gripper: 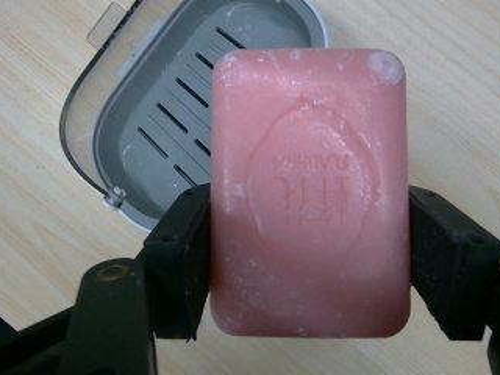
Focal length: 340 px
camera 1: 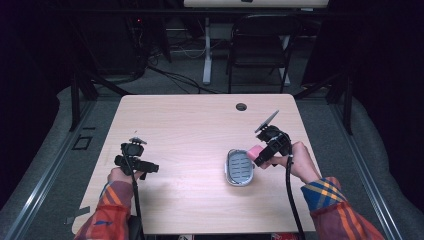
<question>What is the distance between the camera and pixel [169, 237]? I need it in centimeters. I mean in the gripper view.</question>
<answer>7.3 cm</answer>
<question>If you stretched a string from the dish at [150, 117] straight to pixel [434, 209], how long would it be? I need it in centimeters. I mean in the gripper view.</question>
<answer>14.9 cm</answer>
